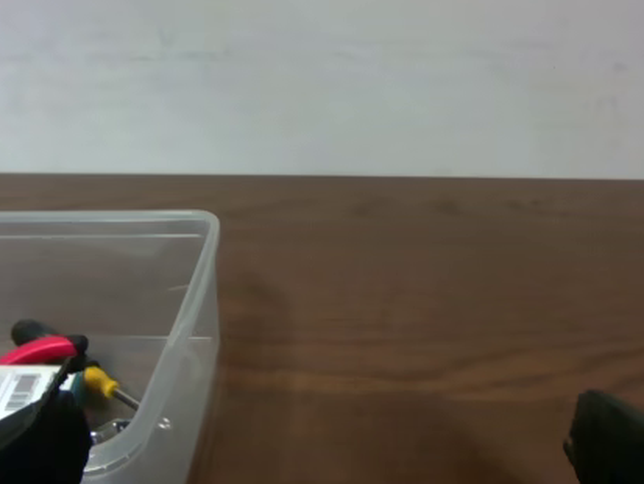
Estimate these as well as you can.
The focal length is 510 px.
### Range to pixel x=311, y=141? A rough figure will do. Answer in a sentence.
I'd estimate 599 millimetres.

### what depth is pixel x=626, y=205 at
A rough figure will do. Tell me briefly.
About 544 millimetres from the camera.

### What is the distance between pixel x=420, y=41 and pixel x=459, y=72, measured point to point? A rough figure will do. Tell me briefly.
Roughly 55 millimetres in a straight line.

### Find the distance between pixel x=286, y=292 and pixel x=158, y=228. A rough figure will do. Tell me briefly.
130 millimetres or so.

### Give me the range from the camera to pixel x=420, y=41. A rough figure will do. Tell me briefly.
Close to 532 millimetres.

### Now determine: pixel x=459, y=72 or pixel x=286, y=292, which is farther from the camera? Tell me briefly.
Looks like pixel x=459, y=72.

